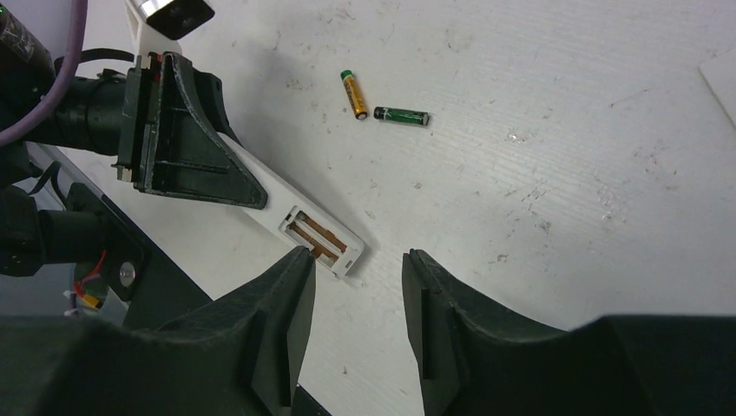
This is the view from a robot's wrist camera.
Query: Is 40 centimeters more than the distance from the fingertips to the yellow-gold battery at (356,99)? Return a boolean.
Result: True
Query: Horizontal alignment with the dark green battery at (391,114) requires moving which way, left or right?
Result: right
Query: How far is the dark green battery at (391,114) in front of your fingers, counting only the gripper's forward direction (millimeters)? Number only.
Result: 156
